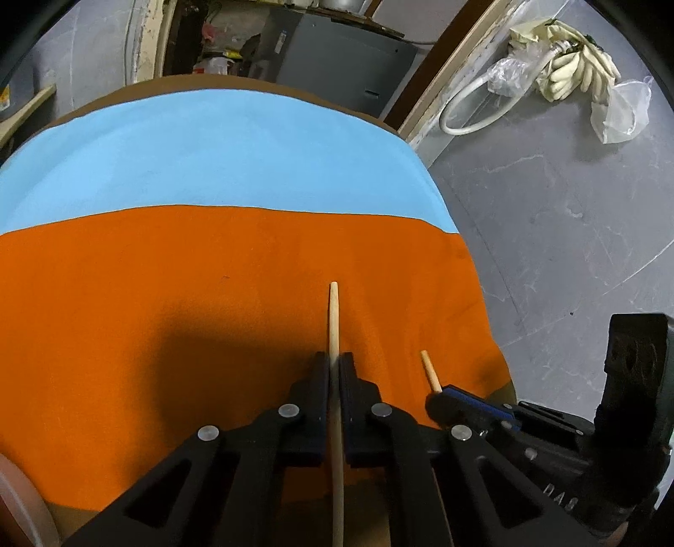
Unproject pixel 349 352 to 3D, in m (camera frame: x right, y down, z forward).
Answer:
(0.008, 0.028, 0.120)

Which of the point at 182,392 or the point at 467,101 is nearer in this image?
the point at 182,392

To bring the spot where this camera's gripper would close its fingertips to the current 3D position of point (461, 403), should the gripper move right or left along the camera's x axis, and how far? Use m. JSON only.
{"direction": "right", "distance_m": 0.072}

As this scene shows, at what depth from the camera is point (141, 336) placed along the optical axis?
3.48 inches

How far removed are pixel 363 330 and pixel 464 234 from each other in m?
0.68

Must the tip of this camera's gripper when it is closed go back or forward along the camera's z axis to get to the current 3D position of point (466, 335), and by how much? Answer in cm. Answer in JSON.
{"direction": "forward", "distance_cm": 4.6}

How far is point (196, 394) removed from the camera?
90 mm

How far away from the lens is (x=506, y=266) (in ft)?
1.85

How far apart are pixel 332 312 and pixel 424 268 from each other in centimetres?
9.0

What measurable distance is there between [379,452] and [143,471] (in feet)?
0.31

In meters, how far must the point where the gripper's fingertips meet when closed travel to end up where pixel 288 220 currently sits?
0.08

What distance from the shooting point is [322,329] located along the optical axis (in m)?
0.13

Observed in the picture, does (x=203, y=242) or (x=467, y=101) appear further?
(x=467, y=101)

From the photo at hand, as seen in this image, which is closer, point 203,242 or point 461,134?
point 203,242

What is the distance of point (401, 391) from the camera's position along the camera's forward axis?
0.430 ft

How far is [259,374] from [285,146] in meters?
0.16

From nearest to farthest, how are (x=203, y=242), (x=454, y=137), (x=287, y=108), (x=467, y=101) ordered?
(x=203, y=242) < (x=287, y=108) < (x=467, y=101) < (x=454, y=137)

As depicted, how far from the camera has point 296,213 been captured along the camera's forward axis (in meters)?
0.15

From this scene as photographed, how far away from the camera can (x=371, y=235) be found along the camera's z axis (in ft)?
0.56

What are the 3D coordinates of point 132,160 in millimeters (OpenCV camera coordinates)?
(-130, -86, 114)

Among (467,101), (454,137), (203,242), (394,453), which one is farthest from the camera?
(454,137)

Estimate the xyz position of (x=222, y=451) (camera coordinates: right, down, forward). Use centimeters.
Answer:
(-3.4, 4.8, 6.3)

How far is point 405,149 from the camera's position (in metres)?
0.27

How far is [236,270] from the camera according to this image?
4.75 inches

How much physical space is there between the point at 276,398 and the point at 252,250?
0.07 meters

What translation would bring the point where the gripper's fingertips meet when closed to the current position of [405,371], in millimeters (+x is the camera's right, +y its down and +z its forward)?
(41, 9, 8)

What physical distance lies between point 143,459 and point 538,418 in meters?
0.22
